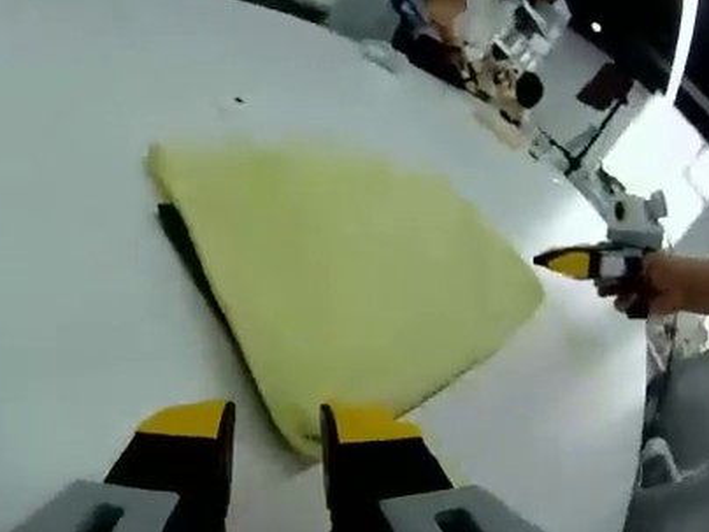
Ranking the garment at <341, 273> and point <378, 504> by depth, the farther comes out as the garment at <341, 273>.
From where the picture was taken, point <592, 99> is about 173.0 cm away.
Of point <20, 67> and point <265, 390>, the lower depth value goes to point <265, 390>.
